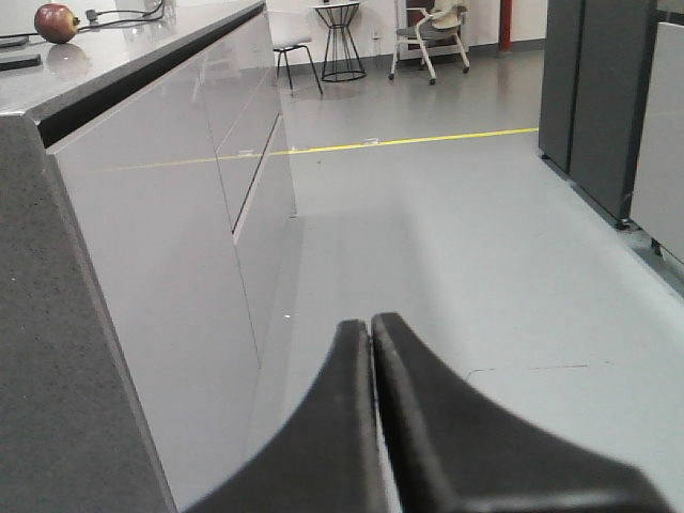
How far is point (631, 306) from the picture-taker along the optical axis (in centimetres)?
157.4

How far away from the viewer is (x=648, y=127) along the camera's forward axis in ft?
5.666

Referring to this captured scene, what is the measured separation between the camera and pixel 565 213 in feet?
7.138

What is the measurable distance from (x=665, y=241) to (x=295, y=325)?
1.195 m

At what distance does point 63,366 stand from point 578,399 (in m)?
1.136

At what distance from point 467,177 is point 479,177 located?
56 mm

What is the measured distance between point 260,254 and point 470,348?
25.25 inches

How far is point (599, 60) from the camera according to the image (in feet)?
6.793

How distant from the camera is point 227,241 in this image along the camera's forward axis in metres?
1.119

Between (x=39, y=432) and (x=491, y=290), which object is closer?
(x=39, y=432)

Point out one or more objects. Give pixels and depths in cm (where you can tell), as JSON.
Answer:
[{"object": "small red fruit", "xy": [56, 20], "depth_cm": 103.6}, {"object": "desk", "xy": [117, 53]}, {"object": "wire-frame stool", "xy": [340, 37]}, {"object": "chair", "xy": [433, 27]}]

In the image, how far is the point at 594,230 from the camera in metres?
2.020

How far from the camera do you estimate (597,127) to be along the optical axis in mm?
2115

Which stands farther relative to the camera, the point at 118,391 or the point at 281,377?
the point at 281,377

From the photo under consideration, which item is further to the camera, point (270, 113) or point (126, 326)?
point (270, 113)

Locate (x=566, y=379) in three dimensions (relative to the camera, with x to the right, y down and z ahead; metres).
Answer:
(0.589, 0.371, 1.326)

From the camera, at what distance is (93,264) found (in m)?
0.576

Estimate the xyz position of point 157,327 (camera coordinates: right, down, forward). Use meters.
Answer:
(-0.235, 0.131, 0.719)
